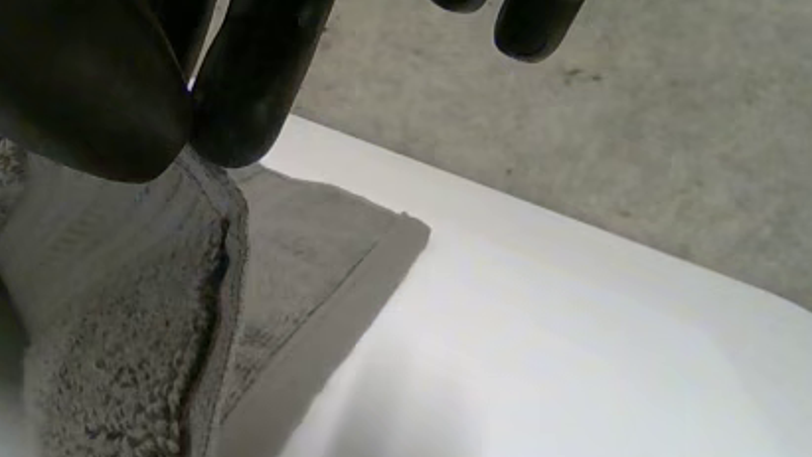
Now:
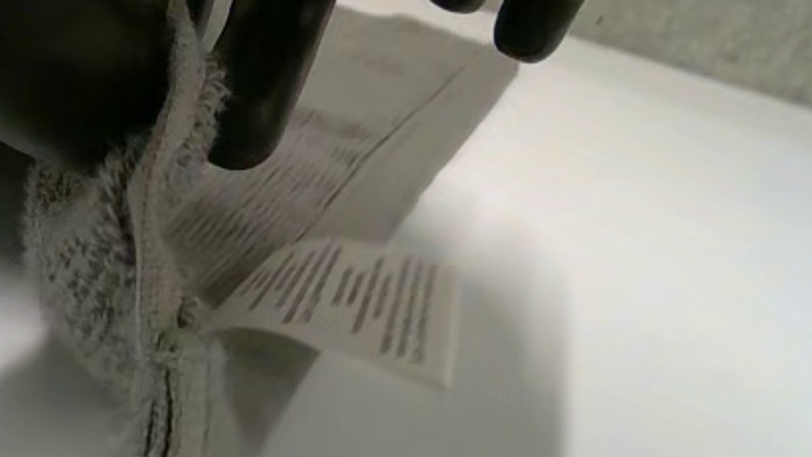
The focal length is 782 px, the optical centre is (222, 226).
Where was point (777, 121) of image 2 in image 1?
[662, 282]
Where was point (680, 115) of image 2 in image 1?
[573, 283]
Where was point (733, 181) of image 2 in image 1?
[615, 360]
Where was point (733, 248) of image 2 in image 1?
[607, 442]
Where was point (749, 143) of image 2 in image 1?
[633, 313]
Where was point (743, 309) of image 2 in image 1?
out of view
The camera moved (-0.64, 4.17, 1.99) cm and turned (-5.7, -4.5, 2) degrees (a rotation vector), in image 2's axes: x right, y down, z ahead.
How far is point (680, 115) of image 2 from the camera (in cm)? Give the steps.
In image 1: (573, 283)
Lens distortion: small
With the camera's turn undone = (573, 283) rotated by (5.7, 4.5, -2) degrees = (650, 192)
Shift in y = 192 - 115 = 77 px
Pixels from centre = 192 - 226 = -34 px
Depth = (focal length * move down - pixels from centre * move ahead) / shift = (782 * 4.17 - (-34) * 1.99) / 77 = (3260.94 - (-67.66)) / 77 = 3328.6 / 77 = 43.2 cm
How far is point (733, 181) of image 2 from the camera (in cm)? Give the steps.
In image 1: (615, 360)
Lens distortion: small
With the camera's turn undone = (615, 360) rotated by (5.7, 4.5, -2) degrees = (693, 270)
Shift in y = 270 - 181 = 89 px
Pixels from centre = 270 - 226 = 44 px
Depth = (focal length * move down - pixels from centre * move ahead) / shift = (782 * 4.17 - 44 * 1.99) / 89 = (3260.94 - 87.56) / 89 = 3173.38 / 89 = 35.7 cm
